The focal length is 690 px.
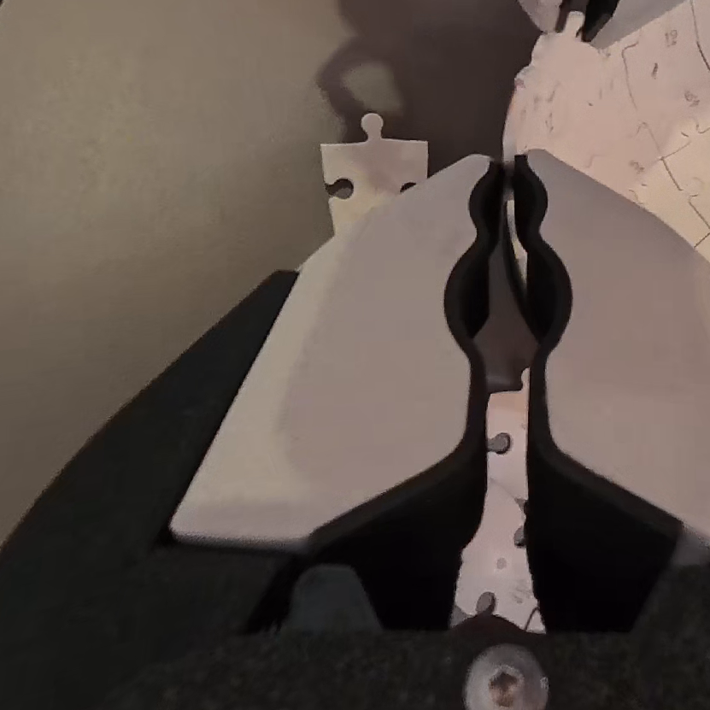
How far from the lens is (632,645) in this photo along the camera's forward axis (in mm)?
53

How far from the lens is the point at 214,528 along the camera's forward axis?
73 millimetres

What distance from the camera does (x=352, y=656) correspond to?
58 mm

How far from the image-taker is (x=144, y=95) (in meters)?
0.18

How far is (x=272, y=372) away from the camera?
0.09m

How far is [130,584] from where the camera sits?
71 mm

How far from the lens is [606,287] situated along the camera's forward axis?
87 millimetres

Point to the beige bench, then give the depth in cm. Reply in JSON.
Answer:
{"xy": [68, 190], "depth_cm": 17.6}
